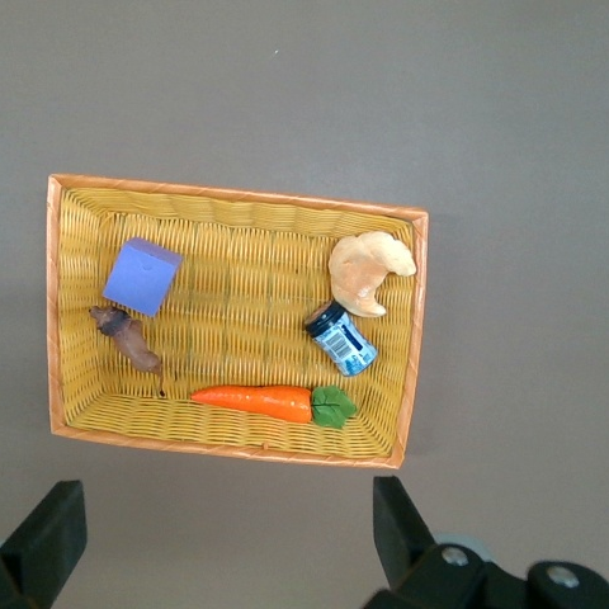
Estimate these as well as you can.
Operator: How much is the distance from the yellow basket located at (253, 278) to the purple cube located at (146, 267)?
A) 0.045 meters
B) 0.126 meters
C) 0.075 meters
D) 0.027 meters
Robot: B
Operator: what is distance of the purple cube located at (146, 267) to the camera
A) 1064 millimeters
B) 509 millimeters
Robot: B
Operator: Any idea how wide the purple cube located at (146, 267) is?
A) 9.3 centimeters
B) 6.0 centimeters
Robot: B
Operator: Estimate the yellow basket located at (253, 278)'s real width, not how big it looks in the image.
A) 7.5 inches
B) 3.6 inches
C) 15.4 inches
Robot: C
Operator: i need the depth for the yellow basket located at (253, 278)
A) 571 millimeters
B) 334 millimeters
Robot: A
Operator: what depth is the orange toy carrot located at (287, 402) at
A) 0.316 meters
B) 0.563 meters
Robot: B
